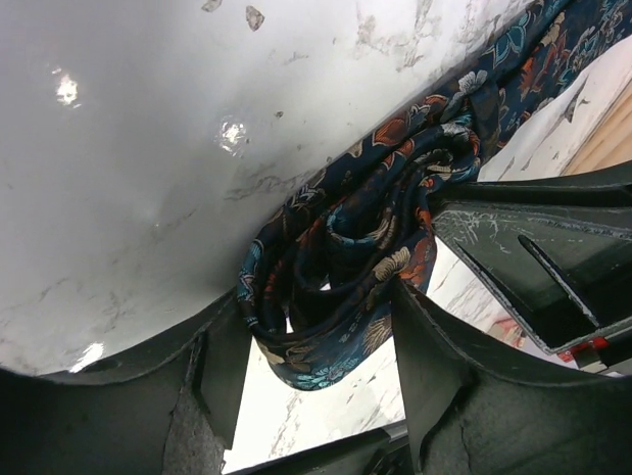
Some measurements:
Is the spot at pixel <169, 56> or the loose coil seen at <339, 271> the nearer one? spot at pixel <169, 56>
